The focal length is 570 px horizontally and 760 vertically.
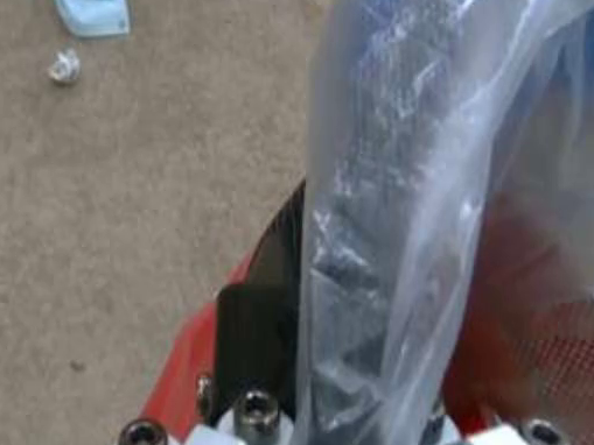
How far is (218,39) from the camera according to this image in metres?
0.692

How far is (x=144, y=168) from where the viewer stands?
1.894 feet

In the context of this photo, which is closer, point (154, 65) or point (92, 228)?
point (92, 228)

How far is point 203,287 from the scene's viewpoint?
0.537m

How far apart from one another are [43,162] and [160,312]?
0.166 m

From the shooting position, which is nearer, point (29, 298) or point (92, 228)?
point (29, 298)

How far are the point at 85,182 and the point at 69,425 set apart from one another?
7.42 inches

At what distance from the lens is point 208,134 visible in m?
0.621

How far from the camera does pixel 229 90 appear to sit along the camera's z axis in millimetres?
660

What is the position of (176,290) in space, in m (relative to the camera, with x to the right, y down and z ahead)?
(-0.112, 0.048, 0.526)

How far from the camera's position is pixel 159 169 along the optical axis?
58.2 cm

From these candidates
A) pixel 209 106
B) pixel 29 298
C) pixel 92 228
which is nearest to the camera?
pixel 29 298

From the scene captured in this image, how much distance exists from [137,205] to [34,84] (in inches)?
6.03

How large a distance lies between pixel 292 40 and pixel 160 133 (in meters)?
0.212

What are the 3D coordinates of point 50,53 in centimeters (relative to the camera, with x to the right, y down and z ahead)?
(-26.7, -13.8, 60.8)

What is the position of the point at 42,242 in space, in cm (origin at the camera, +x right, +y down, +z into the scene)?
(-23.3, 1.4, 50.7)

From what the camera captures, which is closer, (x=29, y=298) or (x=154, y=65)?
(x=29, y=298)

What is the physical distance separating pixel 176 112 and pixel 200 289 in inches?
6.63

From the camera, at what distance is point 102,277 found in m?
0.509

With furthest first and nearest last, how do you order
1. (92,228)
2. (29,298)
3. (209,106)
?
(209,106) > (92,228) > (29,298)

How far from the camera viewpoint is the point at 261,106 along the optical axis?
66.3cm

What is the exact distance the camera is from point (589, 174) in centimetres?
16.1

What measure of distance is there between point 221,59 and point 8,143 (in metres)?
0.249
